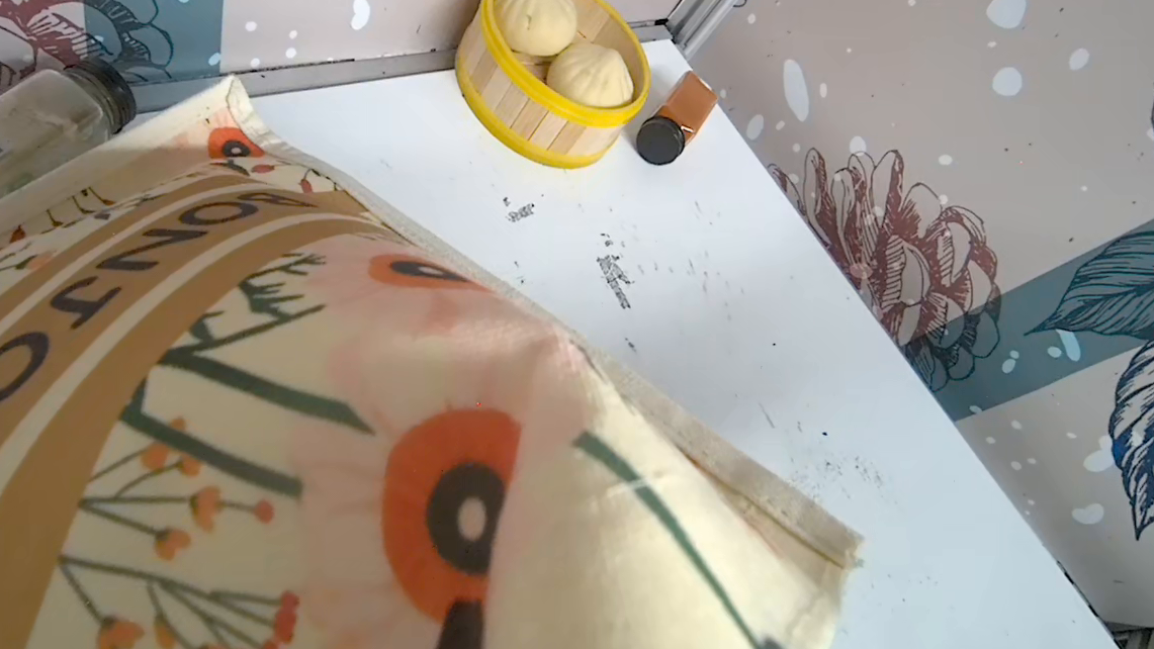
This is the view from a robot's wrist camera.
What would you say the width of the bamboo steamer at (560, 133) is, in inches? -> approx. 5.9in
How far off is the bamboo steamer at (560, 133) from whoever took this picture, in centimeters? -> approx. 56.0cm
